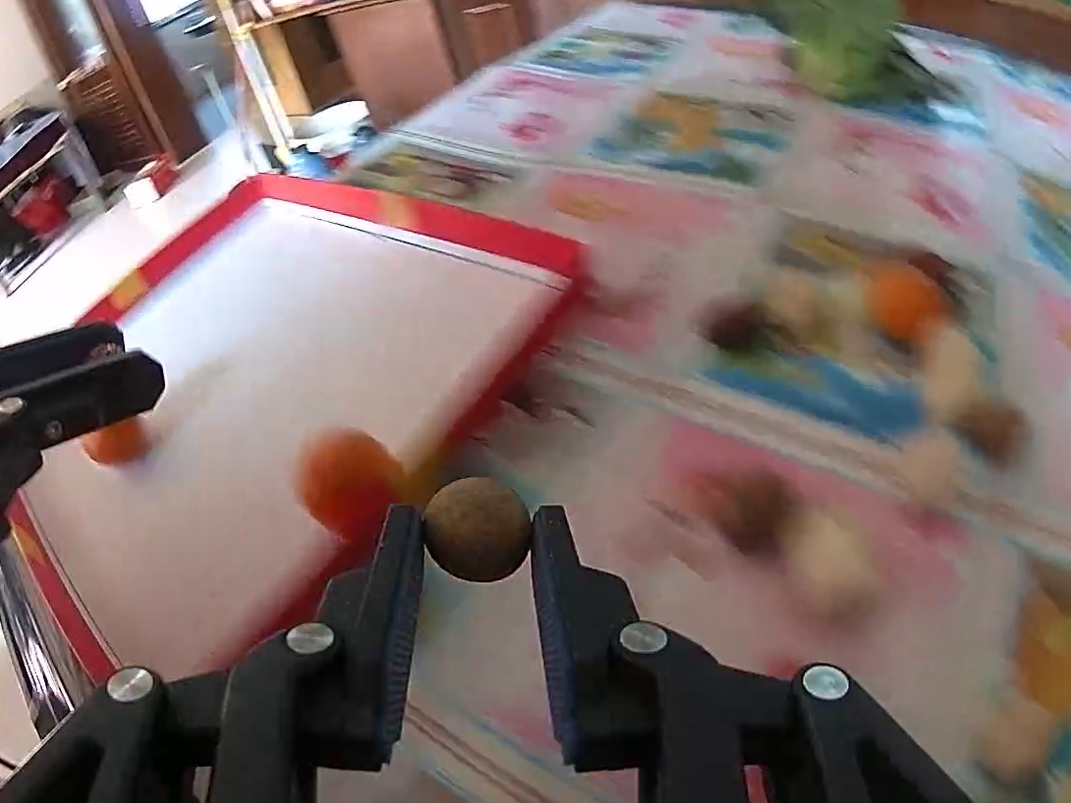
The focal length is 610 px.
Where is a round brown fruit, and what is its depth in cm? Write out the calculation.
Position in the image: (477, 527)
Edge pixels: (477, 477), (477, 582)
Span in the image = 582 − 477 = 105 px
True span ≈ 2.1 cm
Distance = focal length × true span ÷ span in the image = 610 × 2.1 ÷ 105 = 12.2 cm
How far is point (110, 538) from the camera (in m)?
0.224
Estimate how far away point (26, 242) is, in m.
3.082
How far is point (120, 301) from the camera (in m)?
0.335
